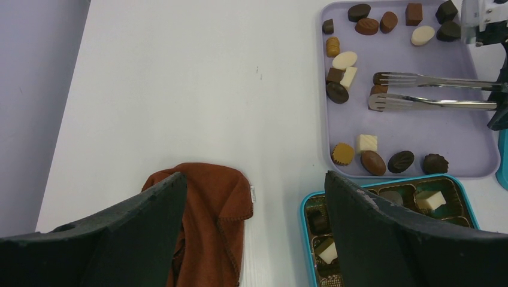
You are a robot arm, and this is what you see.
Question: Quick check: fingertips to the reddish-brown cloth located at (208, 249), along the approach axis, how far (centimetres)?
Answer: ~1.8cm

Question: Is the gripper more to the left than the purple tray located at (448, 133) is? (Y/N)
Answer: Y

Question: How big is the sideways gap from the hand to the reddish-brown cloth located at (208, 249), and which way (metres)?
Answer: 0.057m to the left

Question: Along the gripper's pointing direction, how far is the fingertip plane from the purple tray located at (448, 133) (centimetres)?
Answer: ~15.8cm

